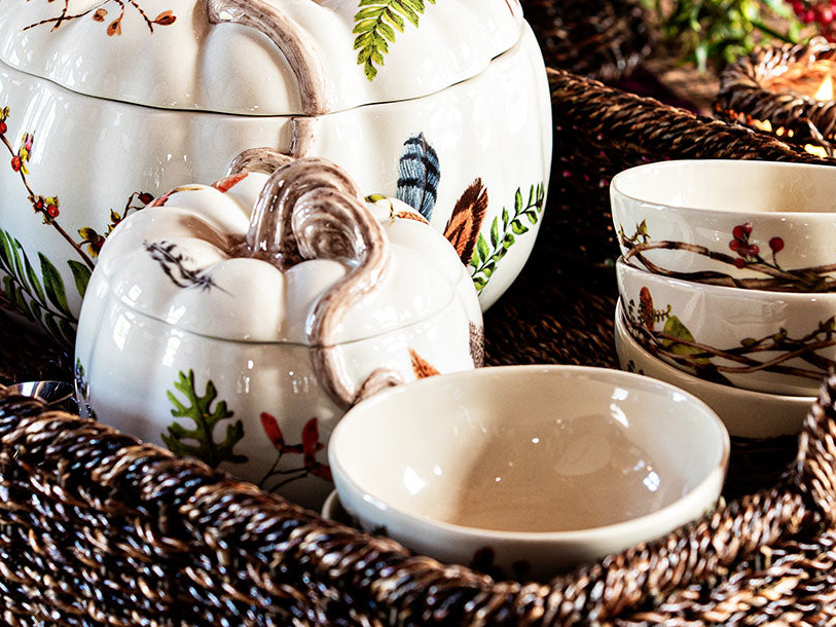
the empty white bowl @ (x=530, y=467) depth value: 84.8cm
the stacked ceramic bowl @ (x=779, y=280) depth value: 89.4cm
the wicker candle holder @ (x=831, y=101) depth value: 111.2cm
